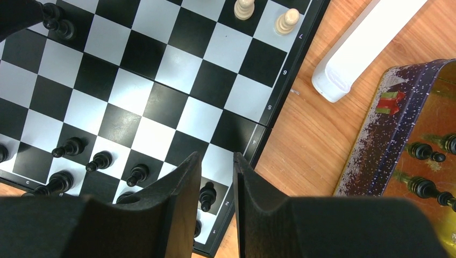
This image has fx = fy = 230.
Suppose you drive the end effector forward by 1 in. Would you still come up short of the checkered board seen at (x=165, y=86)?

Yes.

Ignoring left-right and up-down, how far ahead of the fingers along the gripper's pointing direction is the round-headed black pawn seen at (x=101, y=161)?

1.0 in.

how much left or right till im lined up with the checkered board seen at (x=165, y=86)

Left by 1.8 in.

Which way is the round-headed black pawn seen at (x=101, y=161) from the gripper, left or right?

Left.

